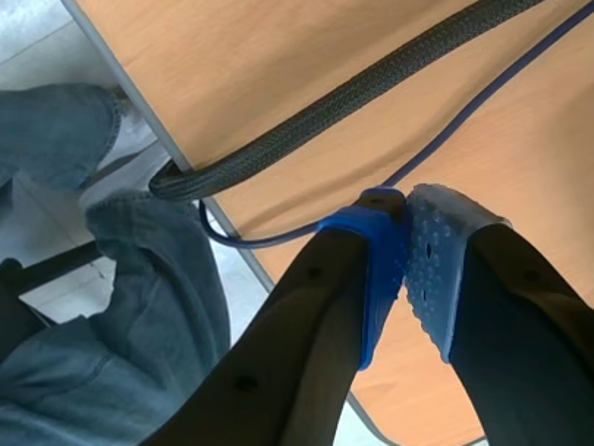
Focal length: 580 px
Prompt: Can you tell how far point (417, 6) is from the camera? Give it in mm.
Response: 272 mm

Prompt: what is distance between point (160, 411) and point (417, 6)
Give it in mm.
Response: 633 mm

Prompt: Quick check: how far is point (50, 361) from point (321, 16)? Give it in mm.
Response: 660 mm

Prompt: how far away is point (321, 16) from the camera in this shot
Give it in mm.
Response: 276 mm

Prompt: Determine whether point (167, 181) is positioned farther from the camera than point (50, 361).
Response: No

